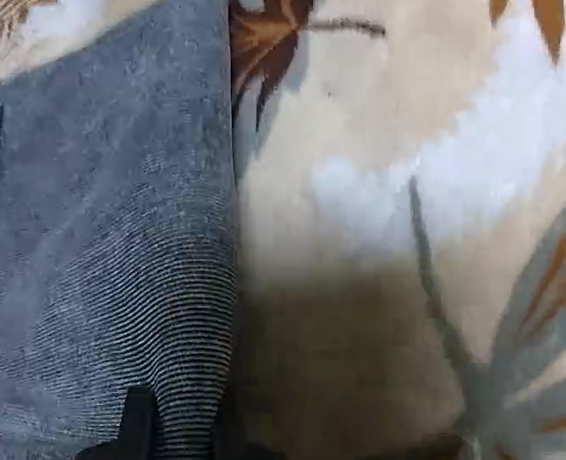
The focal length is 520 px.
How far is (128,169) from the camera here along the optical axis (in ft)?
0.53

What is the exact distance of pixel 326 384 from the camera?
0.429 feet

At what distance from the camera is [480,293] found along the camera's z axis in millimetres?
126

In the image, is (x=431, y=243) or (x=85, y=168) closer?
(x=431, y=243)

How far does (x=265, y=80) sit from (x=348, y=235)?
2.81 inches

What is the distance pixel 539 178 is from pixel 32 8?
30.1 cm

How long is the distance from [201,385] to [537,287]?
0.09m

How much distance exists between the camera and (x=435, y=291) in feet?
0.43

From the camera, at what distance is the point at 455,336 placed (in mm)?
124

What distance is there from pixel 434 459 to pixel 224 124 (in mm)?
115

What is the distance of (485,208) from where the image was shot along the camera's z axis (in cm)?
13.4

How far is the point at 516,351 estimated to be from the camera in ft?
0.39

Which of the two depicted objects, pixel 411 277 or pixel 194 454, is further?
pixel 411 277

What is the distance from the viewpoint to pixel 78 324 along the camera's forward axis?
14.9 cm

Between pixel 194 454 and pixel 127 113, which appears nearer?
pixel 194 454

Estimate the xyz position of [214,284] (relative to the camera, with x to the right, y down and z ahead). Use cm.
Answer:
(-1.8, 1.4, 13.5)

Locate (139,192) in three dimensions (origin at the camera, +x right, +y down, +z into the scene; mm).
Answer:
(-44, -12, 155)

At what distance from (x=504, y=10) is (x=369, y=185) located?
0.08 m

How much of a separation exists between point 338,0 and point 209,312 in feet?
0.41

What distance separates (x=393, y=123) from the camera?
15.4cm

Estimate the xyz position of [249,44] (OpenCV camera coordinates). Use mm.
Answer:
(-11, -73, 195)

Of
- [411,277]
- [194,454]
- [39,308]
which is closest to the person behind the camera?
[194,454]

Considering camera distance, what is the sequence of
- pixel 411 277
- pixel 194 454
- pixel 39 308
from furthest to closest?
pixel 39 308
pixel 411 277
pixel 194 454
